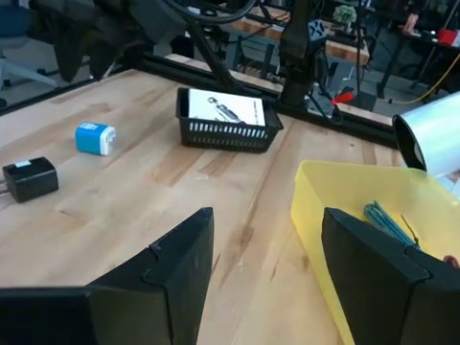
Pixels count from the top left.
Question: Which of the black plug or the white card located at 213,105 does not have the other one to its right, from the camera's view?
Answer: The white card.

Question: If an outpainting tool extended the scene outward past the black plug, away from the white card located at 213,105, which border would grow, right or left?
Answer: Left.

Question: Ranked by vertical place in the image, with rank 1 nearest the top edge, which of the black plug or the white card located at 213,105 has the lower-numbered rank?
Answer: The white card.

